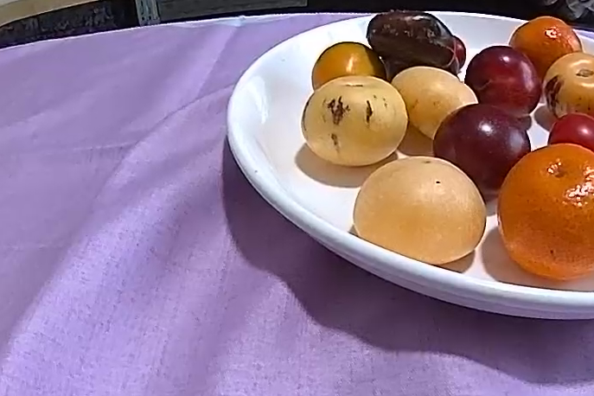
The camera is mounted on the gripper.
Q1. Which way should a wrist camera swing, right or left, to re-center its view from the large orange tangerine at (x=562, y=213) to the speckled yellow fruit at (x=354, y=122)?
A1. left

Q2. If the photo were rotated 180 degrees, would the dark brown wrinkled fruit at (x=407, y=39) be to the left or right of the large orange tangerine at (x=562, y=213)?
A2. right

